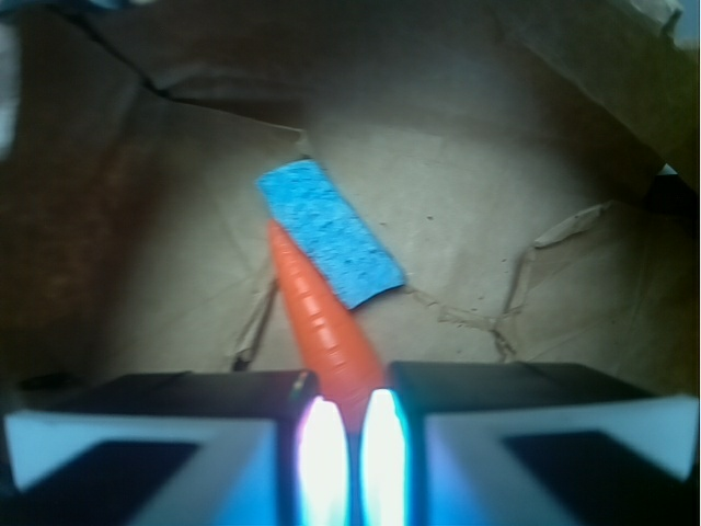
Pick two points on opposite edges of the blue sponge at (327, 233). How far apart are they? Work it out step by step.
Actual size ≈ 2.5 cm
Opposite edges: (305, 251), (354, 213)
Apparent size = sqrt((354 - 305)^2 + (251 - 213)^2) = 62 px
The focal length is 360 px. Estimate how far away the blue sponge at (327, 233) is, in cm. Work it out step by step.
Depth = focal length * actual size / apparent size = 360 * 2.5 / 62 = 14.5 cm
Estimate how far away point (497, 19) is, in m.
0.113
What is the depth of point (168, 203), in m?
0.180
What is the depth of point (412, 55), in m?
0.145
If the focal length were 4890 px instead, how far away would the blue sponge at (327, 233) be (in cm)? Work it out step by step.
Depth = focal length * actual size / apparent size = 4890 * 2.5 / 62 = 197.2 cm
